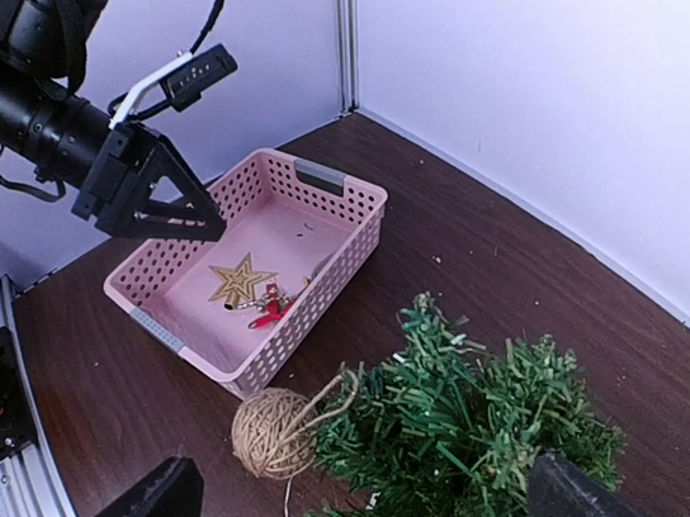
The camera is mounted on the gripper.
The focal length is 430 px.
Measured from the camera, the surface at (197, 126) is 0.664 m away.
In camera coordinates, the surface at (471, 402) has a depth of 0.156 m.
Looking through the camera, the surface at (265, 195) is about 0.624 m away.
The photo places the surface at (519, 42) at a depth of 0.501 m.
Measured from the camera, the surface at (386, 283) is 0.526 m away.
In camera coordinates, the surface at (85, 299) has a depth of 0.523 m.
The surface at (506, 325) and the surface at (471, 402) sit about 0.350 m from each other.
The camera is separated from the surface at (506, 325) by 0.475 m.
